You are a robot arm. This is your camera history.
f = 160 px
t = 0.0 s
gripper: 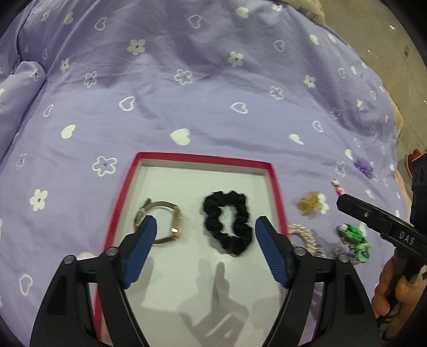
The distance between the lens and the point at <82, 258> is 142 mm.
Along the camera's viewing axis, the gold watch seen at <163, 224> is 196 mm out.
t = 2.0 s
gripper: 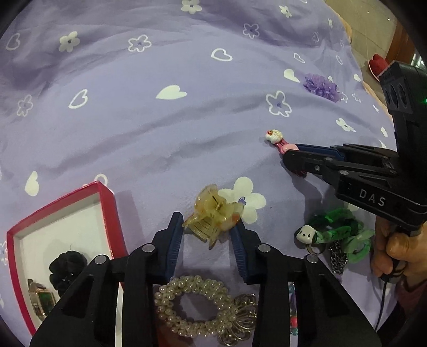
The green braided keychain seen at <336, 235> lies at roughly 110 mm from the camera.
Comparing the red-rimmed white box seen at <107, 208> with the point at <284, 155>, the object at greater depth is the point at <284, 155>.
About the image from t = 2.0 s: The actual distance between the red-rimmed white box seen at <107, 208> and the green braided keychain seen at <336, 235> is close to 202 mm.
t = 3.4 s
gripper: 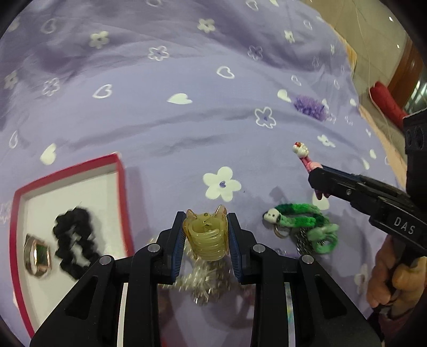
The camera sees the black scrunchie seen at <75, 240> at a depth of 126 mm.
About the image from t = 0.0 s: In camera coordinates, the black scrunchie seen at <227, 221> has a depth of 207 mm.
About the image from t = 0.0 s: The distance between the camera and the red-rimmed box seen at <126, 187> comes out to 201 mm.
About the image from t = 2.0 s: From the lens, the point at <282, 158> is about 158 mm away.
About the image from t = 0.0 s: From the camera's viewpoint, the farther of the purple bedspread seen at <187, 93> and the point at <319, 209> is the purple bedspread seen at <187, 93>.
